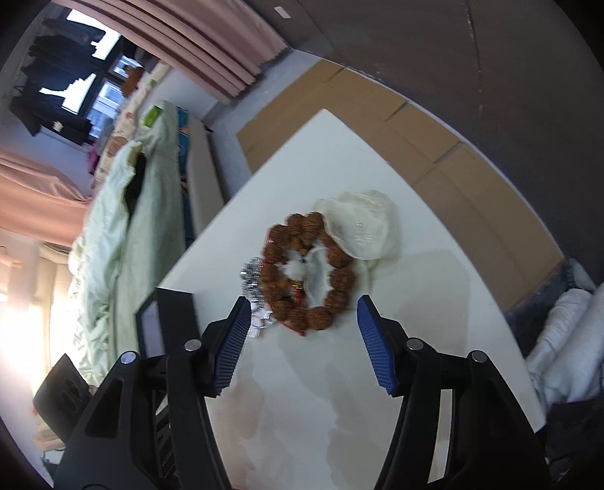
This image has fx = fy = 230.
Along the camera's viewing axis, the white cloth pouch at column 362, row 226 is 176 mm out.
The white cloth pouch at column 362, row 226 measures 58 mm across.
